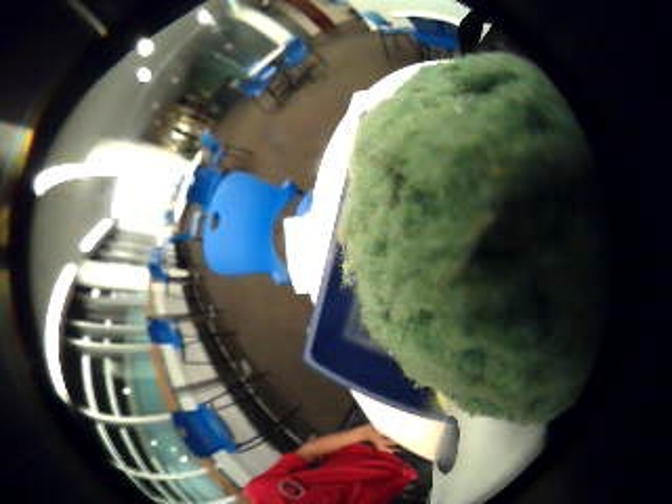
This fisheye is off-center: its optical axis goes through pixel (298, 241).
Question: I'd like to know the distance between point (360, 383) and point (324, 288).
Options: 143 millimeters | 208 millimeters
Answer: 143 millimeters

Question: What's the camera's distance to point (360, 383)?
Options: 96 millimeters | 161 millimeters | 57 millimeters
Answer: 161 millimeters

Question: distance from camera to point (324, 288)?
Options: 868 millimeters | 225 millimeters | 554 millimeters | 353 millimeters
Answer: 225 millimeters

